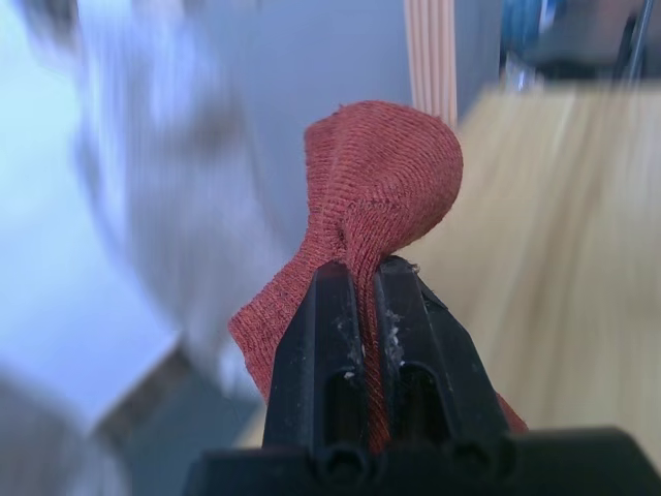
1. Tell me the distance from the camera to the point at (625, 303). Reply in plain English.
About 238 mm from the camera.
2. Is the separation between the point at (343, 358) and the camera under 42 mm? Yes or no?
no
3. What's the depth of the point at (518, 234) in this frame? Reply in plain English.
Depth: 297 mm.
4. quick check: the point at (347, 372) or the point at (656, 297) closer to cam? Reply in plain English.
The point at (347, 372), I think.
5. Which is the more distant of the point at (261, 327) and the point at (611, 379)? Reply in plain English.
It would be the point at (611, 379).
6. What's the 3D distance the point at (261, 327) to the point at (343, 358)? Reply in plain English.
It comes to 49 mm.
